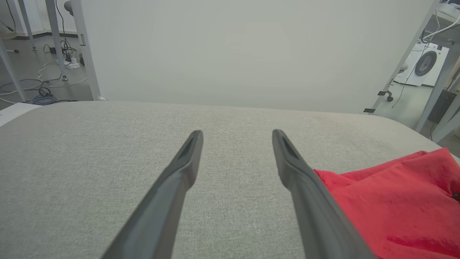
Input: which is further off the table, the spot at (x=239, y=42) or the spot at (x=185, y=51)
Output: The spot at (x=239, y=42).
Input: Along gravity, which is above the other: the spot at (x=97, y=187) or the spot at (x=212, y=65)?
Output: The spot at (x=212, y=65).
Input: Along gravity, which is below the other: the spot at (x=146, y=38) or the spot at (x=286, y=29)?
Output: The spot at (x=146, y=38).
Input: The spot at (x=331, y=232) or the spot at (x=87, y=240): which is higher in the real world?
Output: The spot at (x=331, y=232).
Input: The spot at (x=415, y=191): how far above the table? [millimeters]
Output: 35 millimeters.
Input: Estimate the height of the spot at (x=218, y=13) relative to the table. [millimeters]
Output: 193 millimeters.
